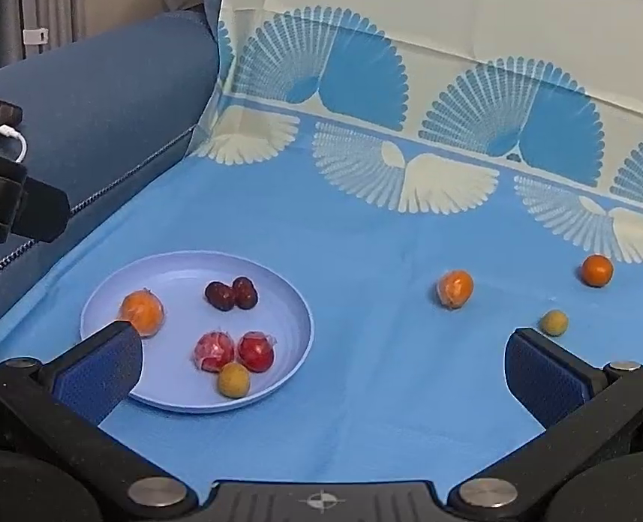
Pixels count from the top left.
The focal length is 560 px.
What's the camera depth reading for the spot at <509, 67> (mm)? Answer: 743
Estimate how far from the lens the spot at <451, 351> is. [mm] Answer: 513
Is the spot at <597, 210> farther from the camera than the spot at <530, 385>, or is it the other way around? Answer: spot at <597, 210>
Distance of the spot at <623, 212> from the lens (mm)? Answer: 745
Which object has the greater depth, the spot at <400, 310> or the spot at <228, 373>? Answer: spot at <400, 310>
How far apart, point to point, are the spot at <530, 385> and the spot at <228, 373> (mm)? Answer: 341
